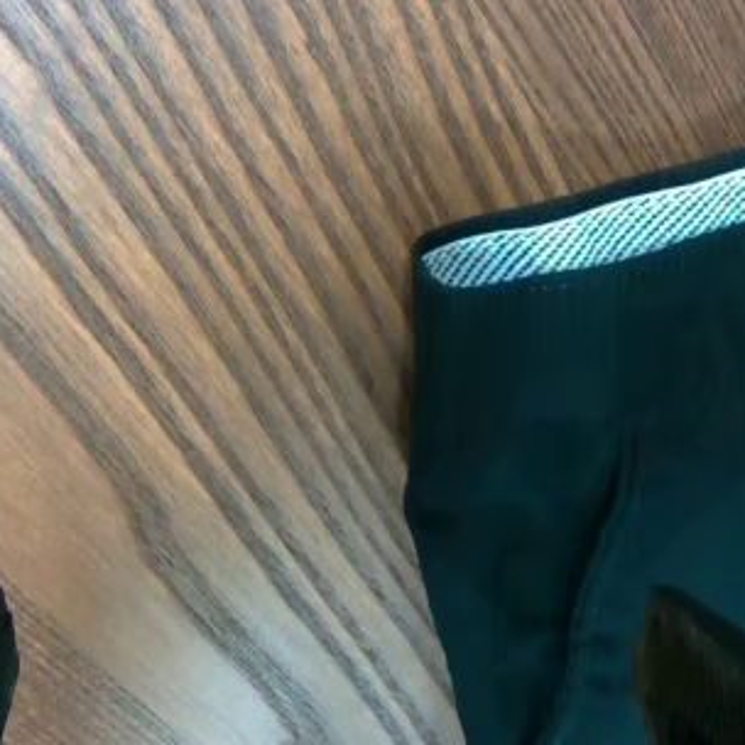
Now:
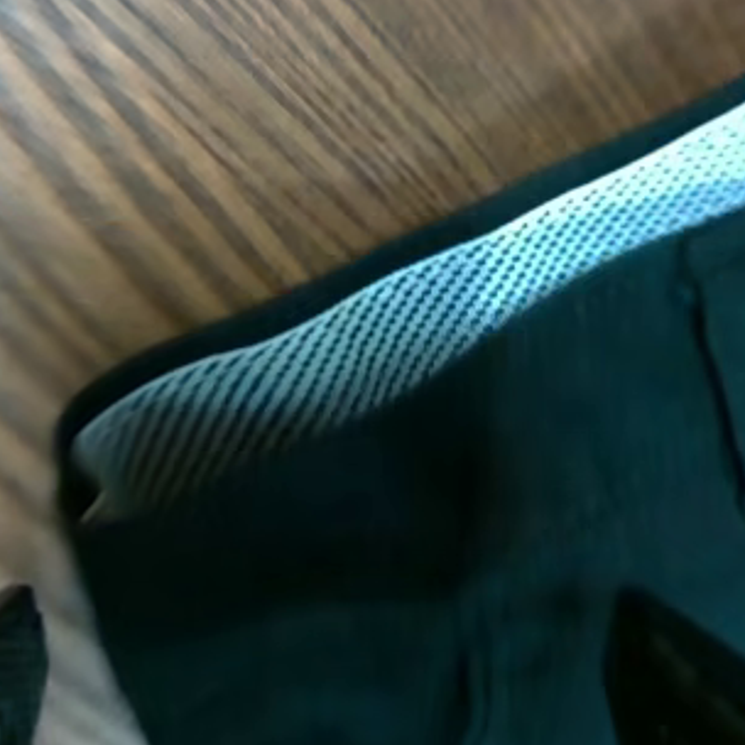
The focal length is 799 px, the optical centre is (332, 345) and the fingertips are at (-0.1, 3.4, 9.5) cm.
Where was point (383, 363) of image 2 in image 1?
[605, 256]
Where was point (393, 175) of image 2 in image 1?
[635, 137]
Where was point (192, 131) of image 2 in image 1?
[523, 90]
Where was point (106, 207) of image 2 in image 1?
[463, 126]
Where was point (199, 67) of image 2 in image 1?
[537, 53]
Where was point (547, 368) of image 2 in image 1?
[711, 279]
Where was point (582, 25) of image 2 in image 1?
out of view
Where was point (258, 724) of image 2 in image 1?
[469, 481]
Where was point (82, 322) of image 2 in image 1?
[430, 193]
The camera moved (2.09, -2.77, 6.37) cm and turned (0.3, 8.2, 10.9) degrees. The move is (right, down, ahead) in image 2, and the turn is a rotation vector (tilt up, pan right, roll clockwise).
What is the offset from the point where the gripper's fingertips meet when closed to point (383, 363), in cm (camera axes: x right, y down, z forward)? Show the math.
Same point in image 1: (605, 256)
Lens distortion: small
Corrected for the turn = (605, 256) rotated by (-0.3, -8.2, -10.9) degrees = (463, 226)
Disparity in y = 226 − 363 = -137 px
Pixels from centre = 226 − 345 = -119 px
Depth = (focal length × move down − pixels from centre × move ahead) / disparity = (799 × (-2.77) − (-119) × 6.37) / (-137) = (-2213.23 − (-758.03)) / (-137) = -1455.2 / (-137) = 10.6 cm
Right of the camera = (x − centre x) × depth / focal length = (383 − 332) × 10.6 / 799 = 0.7 cm
Down from the camera = (y − centre y) × depth / focal length = (363 − 345) × 10.6 / 799 = 0.2 cm
From the fingertips = (right, down, depth) − fingertips = (0.7, 0.2, 10.6) − (-0.1, 3.4, 9.5) = (0.8, -3.2, 1.1) cm
Would closing now pinch that exact spot? no
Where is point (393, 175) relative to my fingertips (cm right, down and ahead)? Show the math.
Same point in image 1: (635, 137)
Lens distortion: small
Corrected for the turn = (635, 137) rotated by (-0.3, -8.2, -10.9) degrees = (469, 109)
Disparity in x = 469 − 393 = 76 px
Pixels from centre = 469 − 332 = 137 px
Depth = (focal length × move right − pixels from centre × move ahead) / disparity = (799 × 2.09 − 137 × 6.37) / 76 = (1669.91 − 872.69) / 76 = 797.22 / 76 = 10.5 cm
Right of the camera = (x − centre x) × depth / focal length = (393 − 332) × 10.5 / 799 = 0.8 cm
Down from the camera = (y − centre y) × depth / focal length = (175 − 345) × 10.5 / 799 = -2.2 cm
From the fingertips = (right, down, depth) − fingertips = (0.8, -2.2, 10.5) − (-0.1, 3.4, 9.5) = (0.9, -5.6, 1.0) cm
Would closing now pinch that exact spot? no
